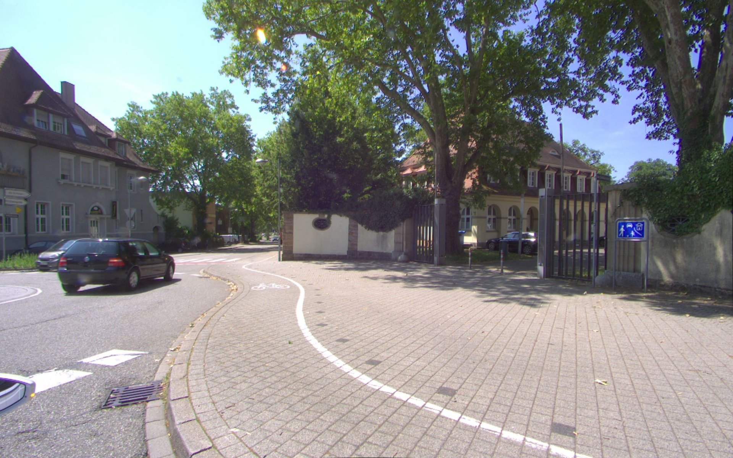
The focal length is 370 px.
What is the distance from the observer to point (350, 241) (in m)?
21.7

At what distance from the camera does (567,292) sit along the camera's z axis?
9.91 m

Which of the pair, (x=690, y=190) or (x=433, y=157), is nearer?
(x=690, y=190)

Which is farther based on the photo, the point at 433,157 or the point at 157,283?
the point at 433,157

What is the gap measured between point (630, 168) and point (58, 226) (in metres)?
63.1

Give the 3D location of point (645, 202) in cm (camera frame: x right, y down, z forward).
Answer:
(760, -87, 1024)

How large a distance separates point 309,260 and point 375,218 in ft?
14.9

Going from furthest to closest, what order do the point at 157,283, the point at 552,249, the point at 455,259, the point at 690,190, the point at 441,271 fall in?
the point at 455,259 → the point at 441,271 → the point at 552,249 → the point at 157,283 → the point at 690,190

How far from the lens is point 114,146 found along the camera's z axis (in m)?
38.0

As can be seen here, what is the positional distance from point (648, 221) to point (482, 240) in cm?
1913

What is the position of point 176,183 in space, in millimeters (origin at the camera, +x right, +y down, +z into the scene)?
(-22842, -6070, 44948)

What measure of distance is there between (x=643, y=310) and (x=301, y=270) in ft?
37.7

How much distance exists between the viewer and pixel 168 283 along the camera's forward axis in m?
11.9

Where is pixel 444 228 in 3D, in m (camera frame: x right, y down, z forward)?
(3.64, -0.35, 17.55)

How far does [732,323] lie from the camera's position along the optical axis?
20.1ft

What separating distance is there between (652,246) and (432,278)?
6.22 meters

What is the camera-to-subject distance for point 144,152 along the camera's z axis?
46.6m

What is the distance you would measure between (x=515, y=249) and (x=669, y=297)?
645 inches

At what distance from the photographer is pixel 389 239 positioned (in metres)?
20.2

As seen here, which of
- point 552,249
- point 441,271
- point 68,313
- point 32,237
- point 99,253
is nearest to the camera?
point 68,313

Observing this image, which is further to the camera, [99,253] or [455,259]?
[455,259]

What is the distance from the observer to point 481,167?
24.5 metres

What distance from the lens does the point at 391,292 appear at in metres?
9.76
